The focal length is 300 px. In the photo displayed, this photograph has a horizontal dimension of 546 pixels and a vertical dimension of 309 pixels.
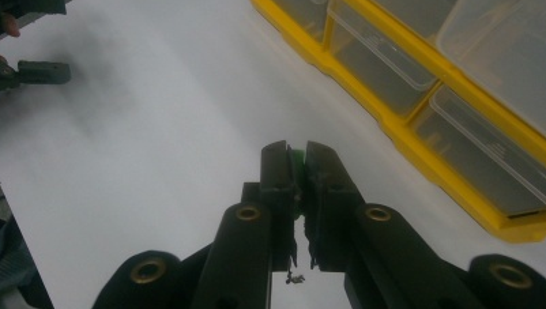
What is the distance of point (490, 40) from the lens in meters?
0.177

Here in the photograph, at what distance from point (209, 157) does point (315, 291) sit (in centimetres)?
17.4

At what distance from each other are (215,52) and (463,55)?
0.907 feet

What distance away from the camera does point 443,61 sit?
21.4cm

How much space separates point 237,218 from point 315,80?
1.008 ft

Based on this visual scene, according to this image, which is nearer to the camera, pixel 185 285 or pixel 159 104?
pixel 185 285

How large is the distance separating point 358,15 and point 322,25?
71 millimetres

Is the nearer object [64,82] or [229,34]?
[64,82]

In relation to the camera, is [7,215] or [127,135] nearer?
[127,135]

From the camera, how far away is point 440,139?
0.269 meters

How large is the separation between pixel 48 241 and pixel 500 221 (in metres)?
0.438

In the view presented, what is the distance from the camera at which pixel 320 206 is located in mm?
78

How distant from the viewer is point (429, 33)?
0.210 m

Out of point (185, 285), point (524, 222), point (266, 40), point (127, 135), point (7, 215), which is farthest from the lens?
point (7, 215)

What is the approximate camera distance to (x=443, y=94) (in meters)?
0.225

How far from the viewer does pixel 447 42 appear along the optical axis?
0.202 m

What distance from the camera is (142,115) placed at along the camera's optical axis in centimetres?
35.0

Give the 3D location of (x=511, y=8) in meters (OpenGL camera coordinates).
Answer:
(0.126, 0.077, -0.158)

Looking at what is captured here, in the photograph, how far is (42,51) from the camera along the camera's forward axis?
0.392m

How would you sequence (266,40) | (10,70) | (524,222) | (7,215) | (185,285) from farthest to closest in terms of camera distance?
(7,215) > (266,40) > (10,70) > (524,222) > (185,285)

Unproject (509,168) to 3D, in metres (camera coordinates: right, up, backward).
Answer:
(0.165, -0.009, -0.209)

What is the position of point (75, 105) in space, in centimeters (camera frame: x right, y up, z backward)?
(-24.6, 6.1, -36.0)

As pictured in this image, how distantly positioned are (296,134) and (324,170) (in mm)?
245
